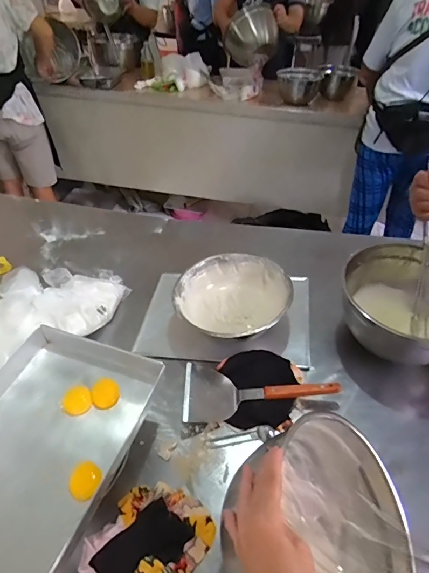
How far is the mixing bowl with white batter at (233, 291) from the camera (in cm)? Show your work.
Opposite edges: (172, 295), (293, 295)
Physical span ≈ 24.8 cm
Span in the image = 293 − 172 = 121 px
Focal length ≈ 390 px
Depth = focal length × physical span ÷ span in the image = 390 × 24.8 ÷ 121 = 79.9 cm
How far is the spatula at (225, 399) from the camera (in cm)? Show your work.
Opposite edges: (185, 369), (340, 391)
Physical span ≈ 27.5 cm
Span in the image = √((340 − 185)² + (391 − 369)²) = 157 px
Depth = focal length × physical span ÷ span in the image = 390 × 27.5 ÷ 157 = 68.3 cm
